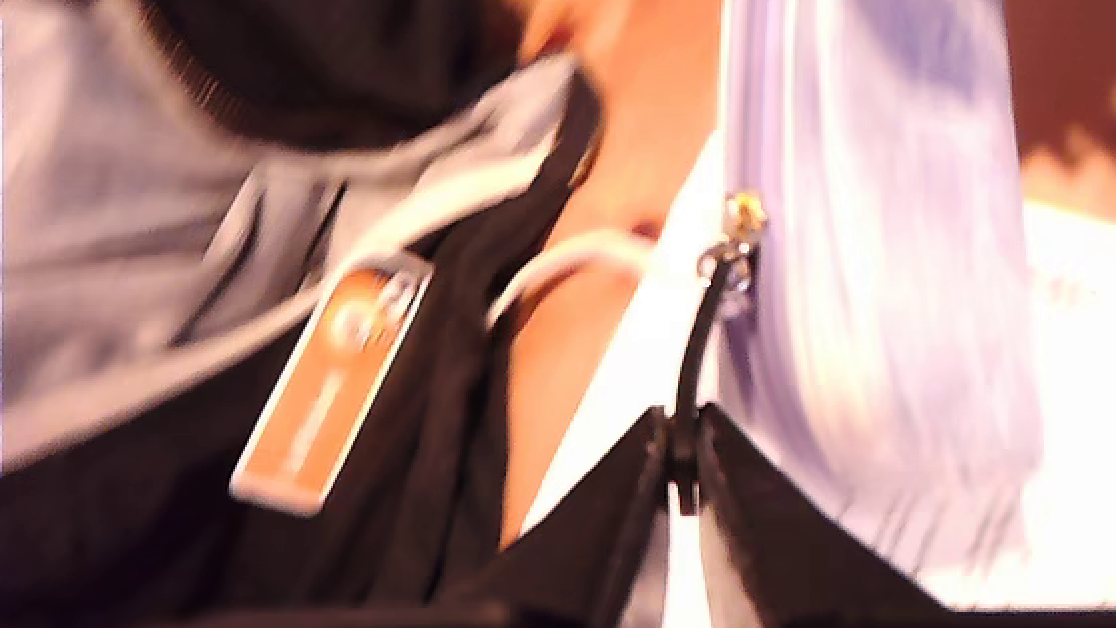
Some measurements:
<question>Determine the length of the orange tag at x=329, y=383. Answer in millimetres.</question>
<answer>103mm.</answer>
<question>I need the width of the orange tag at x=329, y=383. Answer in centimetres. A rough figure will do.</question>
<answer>3cm.</answer>
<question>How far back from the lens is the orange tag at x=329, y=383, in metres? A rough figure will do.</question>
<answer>0.35m.</answer>
